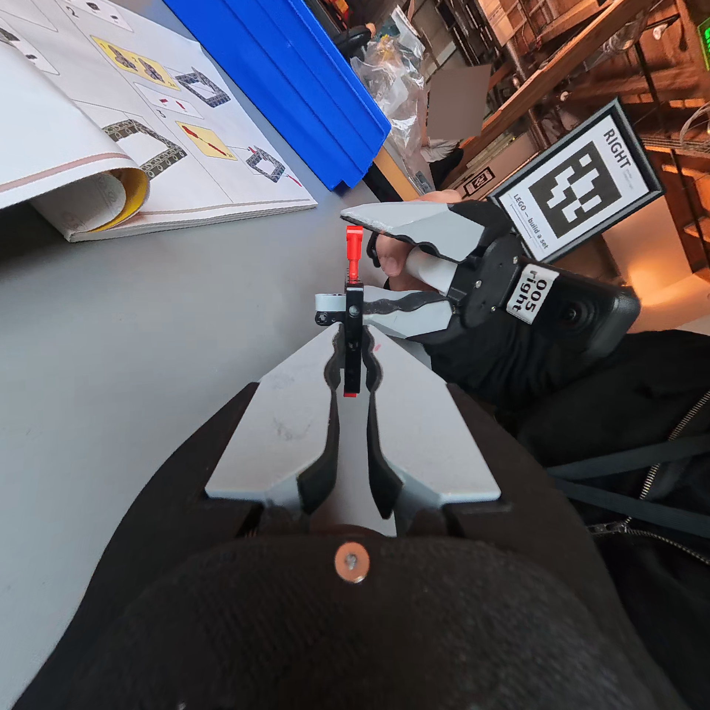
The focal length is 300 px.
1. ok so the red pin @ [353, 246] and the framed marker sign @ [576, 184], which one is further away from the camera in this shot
framed marker sign
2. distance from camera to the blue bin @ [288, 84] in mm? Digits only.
352
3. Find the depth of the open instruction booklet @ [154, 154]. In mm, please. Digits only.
186
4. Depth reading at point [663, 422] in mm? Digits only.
267
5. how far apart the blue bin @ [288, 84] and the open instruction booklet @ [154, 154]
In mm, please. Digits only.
259
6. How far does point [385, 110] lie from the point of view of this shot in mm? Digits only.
636
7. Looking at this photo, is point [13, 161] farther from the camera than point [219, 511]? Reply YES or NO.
YES.
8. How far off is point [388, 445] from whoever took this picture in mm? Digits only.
75
